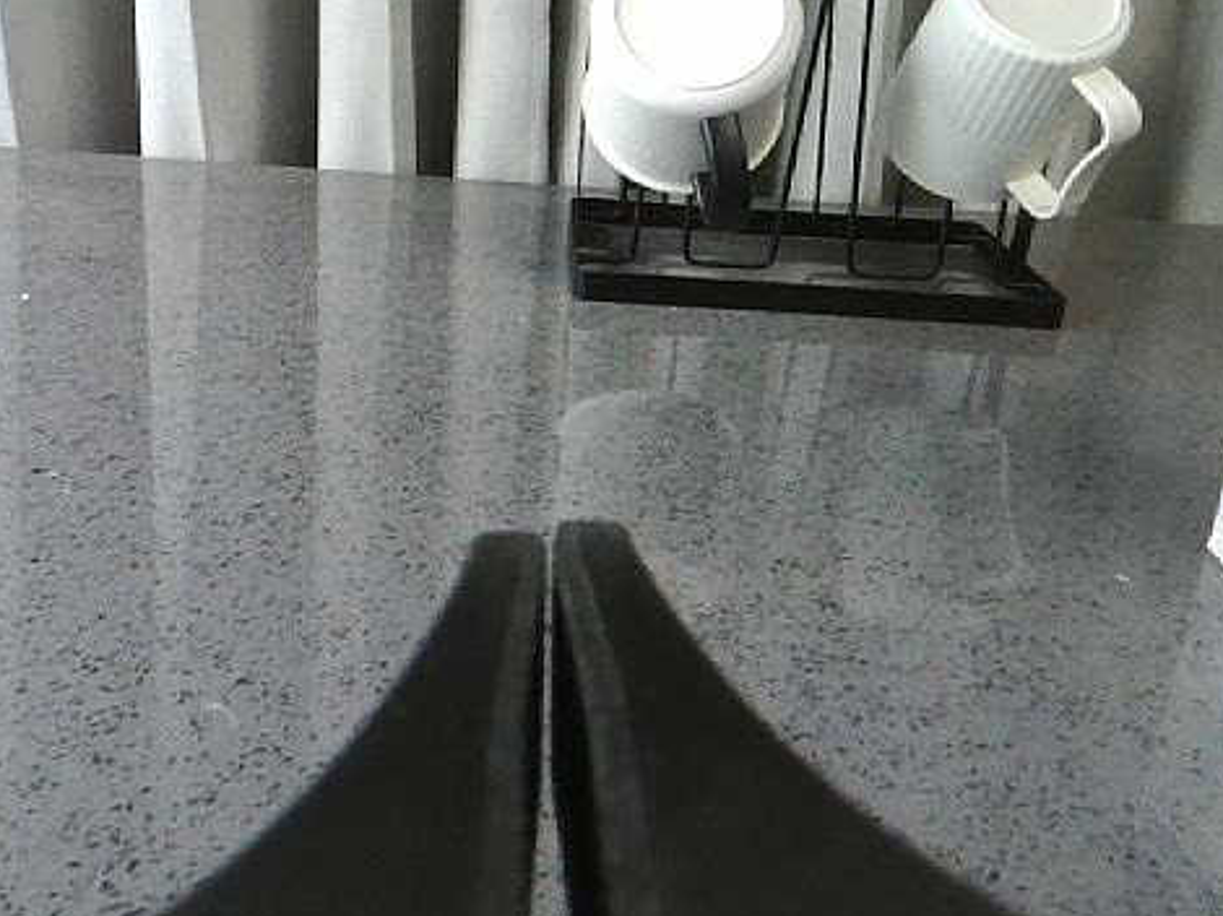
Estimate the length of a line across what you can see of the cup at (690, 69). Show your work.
Physical size ≈ 7.9 cm
Opposite edges: (592, 47), (782, 90)
Size in pixels = √((782 − 592)² + (90 − 47)²) = 195 px
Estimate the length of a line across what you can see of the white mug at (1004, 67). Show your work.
Physical size ≈ 9.8 cm
Opposite edges: (921, 23), (1132, 135)
Size in pixels = √((1132 − 921)² + (135 − 23)²) = 239 px
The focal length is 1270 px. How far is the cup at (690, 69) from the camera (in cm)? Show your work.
Depth = focal length × physical size ÷ size in pixels = 1270 × 7.9 ÷ 195 = 51.5 cm
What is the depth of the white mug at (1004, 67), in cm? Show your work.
Depth = focal length × physical size ÷ size in pixels = 1270 × 9.8 ÷ 239 = 52.1 cm
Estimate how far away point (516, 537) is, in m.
0.11
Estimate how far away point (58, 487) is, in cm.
39.3
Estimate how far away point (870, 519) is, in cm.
40.4
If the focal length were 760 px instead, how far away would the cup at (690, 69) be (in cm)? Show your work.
Depth = focal length × physical size ÷ size in pixels = 760 × 7.9 ÷ 195 = 30.8 cm
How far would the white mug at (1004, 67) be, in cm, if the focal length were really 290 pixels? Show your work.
Depth = focal length × physical size ÷ size in pixels = 290 × 9.8 ÷ 239 = 11.9 cm
